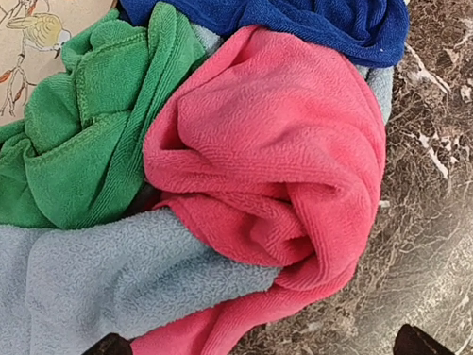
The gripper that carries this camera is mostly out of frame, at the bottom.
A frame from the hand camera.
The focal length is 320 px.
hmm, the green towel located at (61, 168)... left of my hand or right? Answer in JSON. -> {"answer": "left"}
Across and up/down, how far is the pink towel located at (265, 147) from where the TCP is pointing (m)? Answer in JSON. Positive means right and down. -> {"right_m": 0.001, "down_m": -0.047}
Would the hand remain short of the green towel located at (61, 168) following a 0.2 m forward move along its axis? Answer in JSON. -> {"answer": false}
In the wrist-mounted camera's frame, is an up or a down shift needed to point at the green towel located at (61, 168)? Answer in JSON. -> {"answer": "up"}
